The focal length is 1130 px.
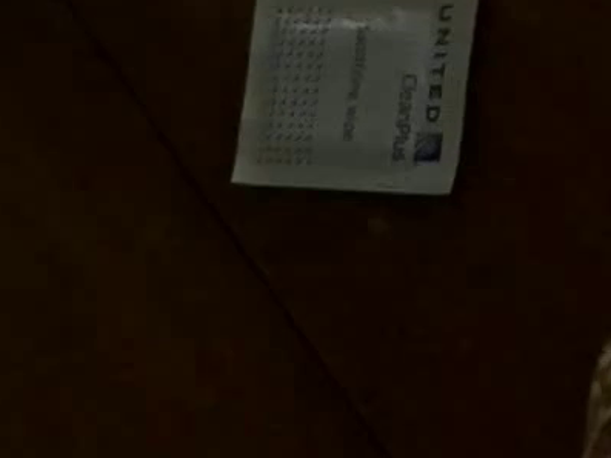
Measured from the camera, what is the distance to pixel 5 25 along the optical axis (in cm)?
44.0

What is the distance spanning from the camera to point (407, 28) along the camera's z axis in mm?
348

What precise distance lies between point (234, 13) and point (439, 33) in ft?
0.252

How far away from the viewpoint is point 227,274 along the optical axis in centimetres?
37.4

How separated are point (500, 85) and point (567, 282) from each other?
0.062 meters

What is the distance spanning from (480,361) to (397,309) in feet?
0.103

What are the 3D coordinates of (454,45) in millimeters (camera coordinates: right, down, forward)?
(45, -54, 338)

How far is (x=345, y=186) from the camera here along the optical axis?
0.351 m

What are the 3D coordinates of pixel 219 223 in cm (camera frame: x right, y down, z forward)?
(-2.7, -0.1, 37.8)

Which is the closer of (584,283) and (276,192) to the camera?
(584,283)

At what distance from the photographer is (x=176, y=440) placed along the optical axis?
37.5 cm

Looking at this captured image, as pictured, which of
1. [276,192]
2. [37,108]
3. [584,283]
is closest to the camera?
[584,283]

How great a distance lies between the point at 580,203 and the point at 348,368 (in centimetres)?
8.7

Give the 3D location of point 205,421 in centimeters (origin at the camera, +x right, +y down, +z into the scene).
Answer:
(-3.2, 6.3, 37.0)

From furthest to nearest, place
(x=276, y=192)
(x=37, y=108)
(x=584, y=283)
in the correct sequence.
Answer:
(x=37, y=108) > (x=276, y=192) > (x=584, y=283)

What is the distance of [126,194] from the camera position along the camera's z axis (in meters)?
0.400

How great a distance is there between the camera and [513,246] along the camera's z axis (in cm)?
32.3

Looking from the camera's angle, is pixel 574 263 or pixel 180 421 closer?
pixel 574 263

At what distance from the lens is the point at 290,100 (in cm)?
36.6

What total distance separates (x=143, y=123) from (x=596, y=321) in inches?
6.83

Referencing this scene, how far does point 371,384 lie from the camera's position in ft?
1.118

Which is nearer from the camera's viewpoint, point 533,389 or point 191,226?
point 533,389
